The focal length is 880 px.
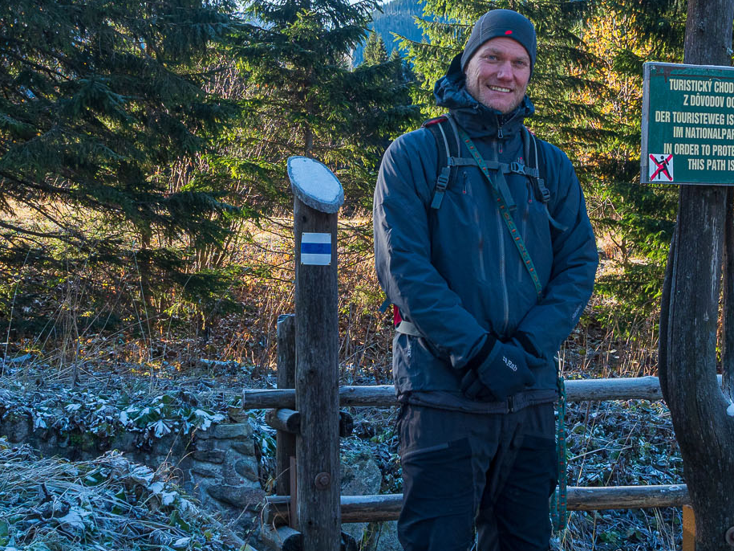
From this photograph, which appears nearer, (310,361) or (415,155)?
(415,155)

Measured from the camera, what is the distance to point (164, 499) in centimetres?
603

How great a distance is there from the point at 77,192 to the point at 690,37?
9.83 metres

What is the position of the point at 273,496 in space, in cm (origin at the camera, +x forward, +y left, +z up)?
(448, 47, -113)

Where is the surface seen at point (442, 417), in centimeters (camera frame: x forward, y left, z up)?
(291, -25, -47)

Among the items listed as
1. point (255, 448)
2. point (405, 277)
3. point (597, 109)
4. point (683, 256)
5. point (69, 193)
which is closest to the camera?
point (405, 277)

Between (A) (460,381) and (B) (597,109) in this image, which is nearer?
(A) (460,381)

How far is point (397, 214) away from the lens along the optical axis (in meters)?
2.98

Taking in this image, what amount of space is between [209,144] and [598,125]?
6.51m

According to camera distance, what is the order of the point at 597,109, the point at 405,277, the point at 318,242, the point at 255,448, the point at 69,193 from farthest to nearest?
the point at 597,109 → the point at 69,193 → the point at 255,448 → the point at 318,242 → the point at 405,277

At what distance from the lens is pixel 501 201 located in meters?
3.10

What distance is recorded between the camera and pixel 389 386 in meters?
4.44

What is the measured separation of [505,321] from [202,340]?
30.8 ft

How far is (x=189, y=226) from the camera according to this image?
38.6 feet

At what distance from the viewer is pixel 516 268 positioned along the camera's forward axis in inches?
121

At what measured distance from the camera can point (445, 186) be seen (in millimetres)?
3034

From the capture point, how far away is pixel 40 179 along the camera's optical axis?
11.7 metres

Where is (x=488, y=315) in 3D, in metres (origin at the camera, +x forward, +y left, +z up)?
(3.00, -0.42, -0.14)

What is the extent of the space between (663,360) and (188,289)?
31.0 feet

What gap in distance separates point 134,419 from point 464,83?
5.40 m

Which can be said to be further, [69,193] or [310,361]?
[69,193]

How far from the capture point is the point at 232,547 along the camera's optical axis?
560cm

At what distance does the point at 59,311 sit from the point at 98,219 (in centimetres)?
217
